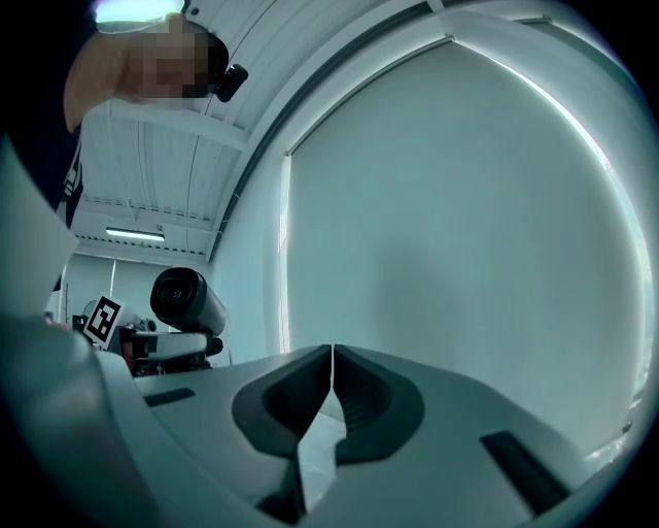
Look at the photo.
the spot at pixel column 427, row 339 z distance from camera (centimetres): 41.0
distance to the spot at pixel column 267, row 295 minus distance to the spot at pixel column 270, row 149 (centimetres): -38.4
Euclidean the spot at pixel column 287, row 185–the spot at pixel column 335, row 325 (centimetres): 110.9
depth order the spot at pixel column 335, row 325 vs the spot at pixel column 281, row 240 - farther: spot at pixel column 281, row 240
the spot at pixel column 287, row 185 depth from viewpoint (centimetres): 116.5
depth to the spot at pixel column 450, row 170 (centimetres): 40.8
